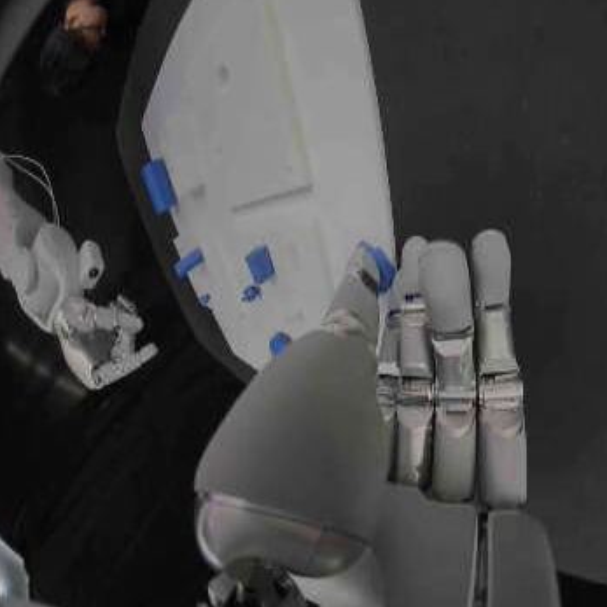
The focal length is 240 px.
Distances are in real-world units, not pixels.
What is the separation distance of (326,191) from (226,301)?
0.811 ft

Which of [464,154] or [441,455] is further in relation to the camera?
[464,154]

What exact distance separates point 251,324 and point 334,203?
220 millimetres

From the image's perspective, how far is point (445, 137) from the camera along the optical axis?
3.63 inches

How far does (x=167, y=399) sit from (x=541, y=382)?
5.034 feet

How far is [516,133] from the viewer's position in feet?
0.22

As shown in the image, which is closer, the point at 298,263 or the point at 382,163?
the point at 382,163

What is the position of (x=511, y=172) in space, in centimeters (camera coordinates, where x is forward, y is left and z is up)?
(7.6, -9.1, 5.3)

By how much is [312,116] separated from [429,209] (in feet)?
0.27

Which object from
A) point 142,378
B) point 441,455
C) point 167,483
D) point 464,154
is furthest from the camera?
point 142,378

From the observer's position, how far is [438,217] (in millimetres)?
112

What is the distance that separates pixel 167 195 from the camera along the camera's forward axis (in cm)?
30.4

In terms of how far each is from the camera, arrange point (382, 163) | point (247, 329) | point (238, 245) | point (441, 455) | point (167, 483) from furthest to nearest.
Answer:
point (167, 483) → point (247, 329) → point (238, 245) → point (382, 163) → point (441, 455)

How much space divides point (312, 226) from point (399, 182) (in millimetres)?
69

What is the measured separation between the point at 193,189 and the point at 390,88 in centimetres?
21.8

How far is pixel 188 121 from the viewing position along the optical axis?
214mm

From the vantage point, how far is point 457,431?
0.220 feet

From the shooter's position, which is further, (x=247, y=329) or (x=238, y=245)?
(x=247, y=329)

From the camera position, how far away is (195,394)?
4.101ft

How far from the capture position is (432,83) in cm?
8.4

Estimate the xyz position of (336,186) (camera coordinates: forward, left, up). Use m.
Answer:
(0.144, -0.019, 0.060)

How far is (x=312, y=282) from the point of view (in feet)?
0.65

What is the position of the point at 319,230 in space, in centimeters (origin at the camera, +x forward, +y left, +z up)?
(16.7, -1.0, 4.2)
